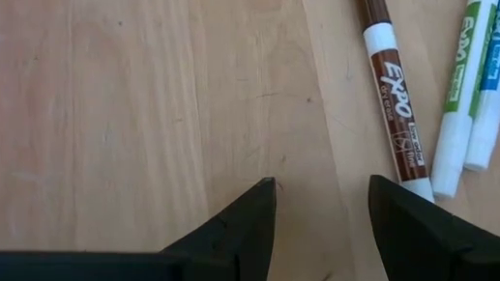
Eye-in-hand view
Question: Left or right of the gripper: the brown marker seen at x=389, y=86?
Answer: That's right.

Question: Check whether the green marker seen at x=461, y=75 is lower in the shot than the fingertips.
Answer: No.

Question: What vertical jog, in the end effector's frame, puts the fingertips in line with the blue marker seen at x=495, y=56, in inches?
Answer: Shift 1.7 in up.

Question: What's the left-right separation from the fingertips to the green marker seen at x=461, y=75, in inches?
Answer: That's 2.2 in right.

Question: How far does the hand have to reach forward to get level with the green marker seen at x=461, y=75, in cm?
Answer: 2.3 cm or so.

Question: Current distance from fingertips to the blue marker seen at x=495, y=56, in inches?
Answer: It's 3.3 in.

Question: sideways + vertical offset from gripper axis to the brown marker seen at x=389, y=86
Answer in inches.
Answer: Go 1.0 in right and 1.3 in up.

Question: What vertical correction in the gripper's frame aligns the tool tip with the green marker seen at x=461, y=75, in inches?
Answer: Move 1.4 in up.

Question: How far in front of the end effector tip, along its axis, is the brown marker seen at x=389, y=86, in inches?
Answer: 0.7 in.

